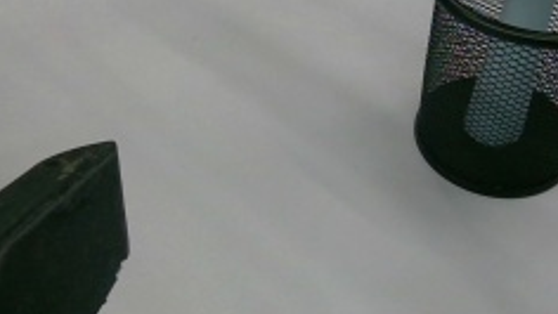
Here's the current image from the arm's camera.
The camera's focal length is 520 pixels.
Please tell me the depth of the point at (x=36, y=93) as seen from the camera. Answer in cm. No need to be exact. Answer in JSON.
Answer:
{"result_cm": 32}
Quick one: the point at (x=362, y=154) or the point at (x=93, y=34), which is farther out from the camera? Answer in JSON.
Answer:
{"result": "point at (x=93, y=34)"}
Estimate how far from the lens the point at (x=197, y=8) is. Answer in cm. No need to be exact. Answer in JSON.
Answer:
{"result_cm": 37}
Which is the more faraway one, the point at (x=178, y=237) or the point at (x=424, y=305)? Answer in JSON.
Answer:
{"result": "point at (x=178, y=237)"}
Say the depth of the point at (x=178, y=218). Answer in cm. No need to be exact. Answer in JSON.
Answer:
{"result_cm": 25}
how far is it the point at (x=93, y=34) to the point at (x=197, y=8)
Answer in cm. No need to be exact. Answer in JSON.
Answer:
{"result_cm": 7}
